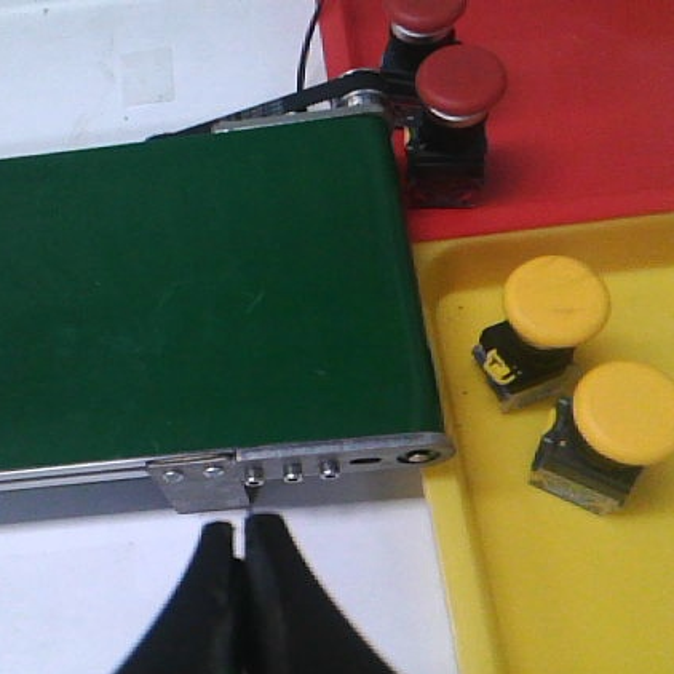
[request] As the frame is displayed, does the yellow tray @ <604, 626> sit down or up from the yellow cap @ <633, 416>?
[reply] Down
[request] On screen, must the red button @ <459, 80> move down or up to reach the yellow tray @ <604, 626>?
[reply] Down
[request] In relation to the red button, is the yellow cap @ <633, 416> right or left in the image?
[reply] Right
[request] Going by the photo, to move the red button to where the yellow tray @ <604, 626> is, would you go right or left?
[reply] Right
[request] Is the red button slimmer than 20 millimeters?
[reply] No
